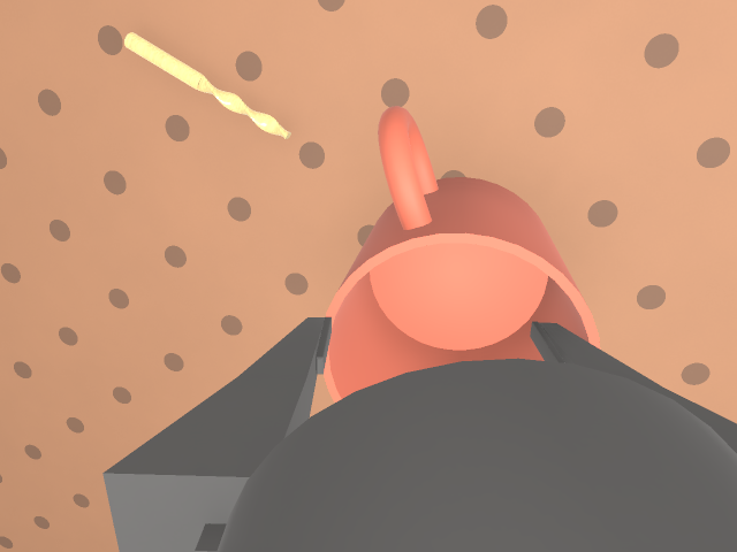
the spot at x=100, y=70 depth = 235 mm.
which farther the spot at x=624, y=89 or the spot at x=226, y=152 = The spot at x=226, y=152.
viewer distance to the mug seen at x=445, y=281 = 241 mm.
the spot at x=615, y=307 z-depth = 236 mm.
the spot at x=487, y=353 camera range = 243 mm.
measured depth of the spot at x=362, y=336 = 215 mm.
